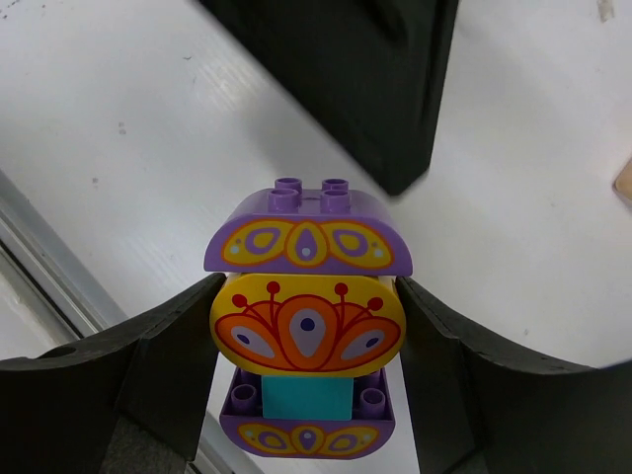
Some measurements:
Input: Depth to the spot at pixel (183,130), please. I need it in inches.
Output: About 10.4 in.
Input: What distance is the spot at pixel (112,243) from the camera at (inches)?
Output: 10.4 in from the camera.
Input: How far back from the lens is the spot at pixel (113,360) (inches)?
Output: Roughly 2.8 in.
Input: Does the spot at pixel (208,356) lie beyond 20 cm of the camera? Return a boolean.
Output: False
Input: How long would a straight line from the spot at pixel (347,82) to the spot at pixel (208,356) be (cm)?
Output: roughly 9.4 cm
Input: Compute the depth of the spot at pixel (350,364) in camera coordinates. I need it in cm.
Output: It's 12.7 cm away.
